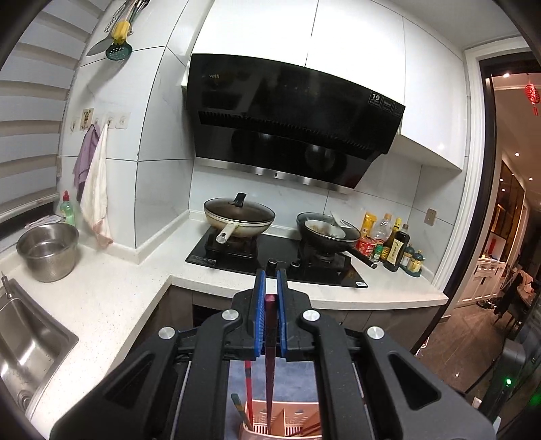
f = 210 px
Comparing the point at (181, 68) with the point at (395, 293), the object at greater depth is the point at (395, 293).
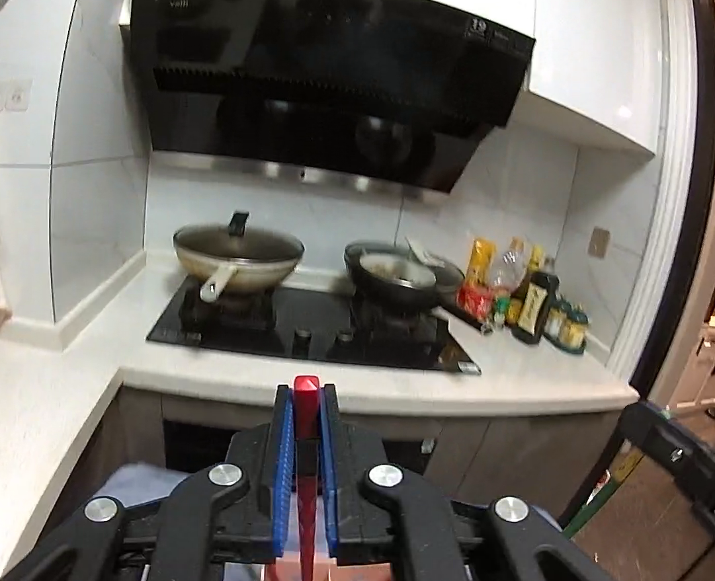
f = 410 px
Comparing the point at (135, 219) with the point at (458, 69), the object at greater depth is the point at (135, 219).
